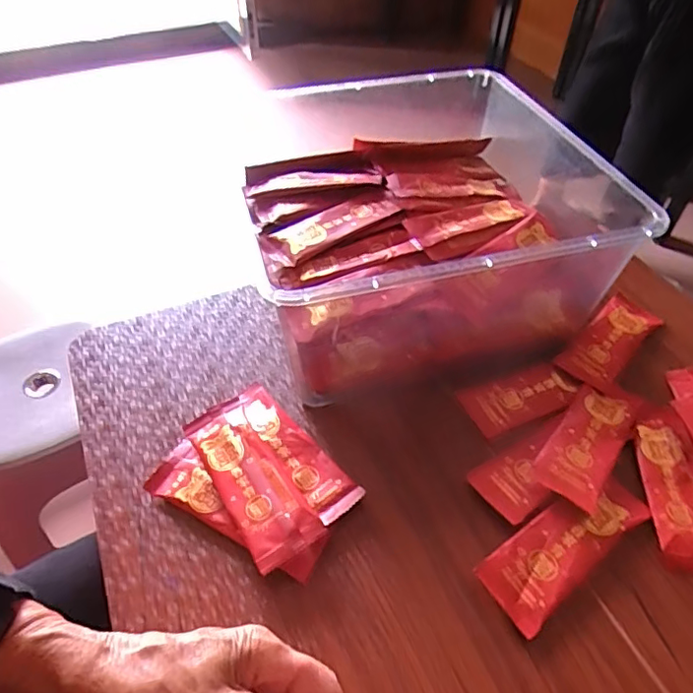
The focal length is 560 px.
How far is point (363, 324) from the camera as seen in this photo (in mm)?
435

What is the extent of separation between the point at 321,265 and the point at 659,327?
327 millimetres

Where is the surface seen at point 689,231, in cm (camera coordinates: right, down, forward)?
(96.4, -32.2, 156.3)

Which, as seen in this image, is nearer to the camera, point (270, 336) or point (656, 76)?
point (270, 336)

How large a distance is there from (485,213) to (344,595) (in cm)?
33.7

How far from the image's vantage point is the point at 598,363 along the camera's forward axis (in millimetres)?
482

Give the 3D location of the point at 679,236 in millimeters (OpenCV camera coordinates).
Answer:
(934, -308, 1559)

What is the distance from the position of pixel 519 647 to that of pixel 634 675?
2.59 inches

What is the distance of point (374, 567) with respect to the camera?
1.216 ft

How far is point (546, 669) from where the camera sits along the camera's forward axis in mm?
331

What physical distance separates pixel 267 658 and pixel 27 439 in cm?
55.0

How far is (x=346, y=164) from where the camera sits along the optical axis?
0.56 m

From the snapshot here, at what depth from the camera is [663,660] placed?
1.094ft

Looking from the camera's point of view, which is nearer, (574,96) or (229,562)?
(229,562)

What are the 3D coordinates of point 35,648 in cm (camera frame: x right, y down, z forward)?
(-14.3, 13.9, 25.6)

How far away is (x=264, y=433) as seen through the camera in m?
0.42

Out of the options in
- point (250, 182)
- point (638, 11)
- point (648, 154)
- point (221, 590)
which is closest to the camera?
point (221, 590)

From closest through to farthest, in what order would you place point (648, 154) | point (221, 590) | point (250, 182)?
1. point (221, 590)
2. point (250, 182)
3. point (648, 154)

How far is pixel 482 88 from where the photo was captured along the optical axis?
59.4cm

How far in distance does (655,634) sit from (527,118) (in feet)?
1.44

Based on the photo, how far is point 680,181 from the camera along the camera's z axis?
4.398ft

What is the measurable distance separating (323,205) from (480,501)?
0.955ft

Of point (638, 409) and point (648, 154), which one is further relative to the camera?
point (648, 154)
